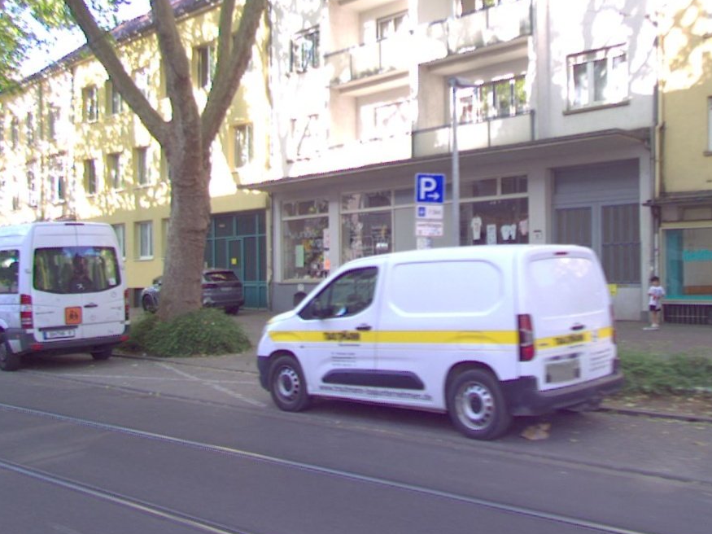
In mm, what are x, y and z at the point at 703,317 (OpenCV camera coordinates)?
(8313, 1156, 18885)

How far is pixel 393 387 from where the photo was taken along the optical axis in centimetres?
819

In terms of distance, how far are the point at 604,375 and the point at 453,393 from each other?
4.93ft

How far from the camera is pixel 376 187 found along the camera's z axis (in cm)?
2696

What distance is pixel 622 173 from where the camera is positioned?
20688mm

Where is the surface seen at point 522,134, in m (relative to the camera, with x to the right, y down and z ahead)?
(4.67, -3.58, 22.35)

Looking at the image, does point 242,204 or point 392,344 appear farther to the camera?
point 242,204

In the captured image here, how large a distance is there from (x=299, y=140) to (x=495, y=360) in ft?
79.0

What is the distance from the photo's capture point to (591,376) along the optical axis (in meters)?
7.63

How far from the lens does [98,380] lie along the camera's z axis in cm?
1333

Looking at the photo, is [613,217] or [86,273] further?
[613,217]

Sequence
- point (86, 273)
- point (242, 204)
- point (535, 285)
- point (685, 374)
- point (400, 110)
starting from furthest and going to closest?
point (242, 204) → point (400, 110) → point (86, 273) → point (685, 374) → point (535, 285)

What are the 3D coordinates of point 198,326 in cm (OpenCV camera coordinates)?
(-300, 111, 1590)

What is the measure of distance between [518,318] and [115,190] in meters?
36.9

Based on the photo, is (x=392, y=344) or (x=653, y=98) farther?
(x=653, y=98)

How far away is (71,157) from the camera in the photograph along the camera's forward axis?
44.0 metres

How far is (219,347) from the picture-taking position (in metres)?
15.8

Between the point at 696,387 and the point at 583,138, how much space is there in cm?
1172

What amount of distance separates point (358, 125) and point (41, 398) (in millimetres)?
19672

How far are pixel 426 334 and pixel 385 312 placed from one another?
611 mm

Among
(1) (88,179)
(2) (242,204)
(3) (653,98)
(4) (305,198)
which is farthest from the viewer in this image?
(1) (88,179)

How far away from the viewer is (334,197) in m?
28.5

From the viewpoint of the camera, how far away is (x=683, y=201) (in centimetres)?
1841
